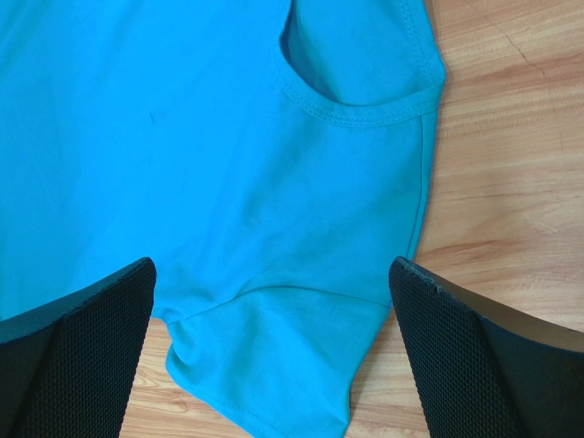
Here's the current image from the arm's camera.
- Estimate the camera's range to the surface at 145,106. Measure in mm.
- Maybe 337 mm.
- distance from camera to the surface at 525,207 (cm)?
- Depth: 21.3 cm.
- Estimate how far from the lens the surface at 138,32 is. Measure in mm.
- Somewhere near 341 mm.
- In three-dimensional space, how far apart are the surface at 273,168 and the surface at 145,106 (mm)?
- That's roughly 143 mm.
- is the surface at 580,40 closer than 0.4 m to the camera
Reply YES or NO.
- YES
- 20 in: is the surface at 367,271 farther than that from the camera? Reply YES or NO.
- NO
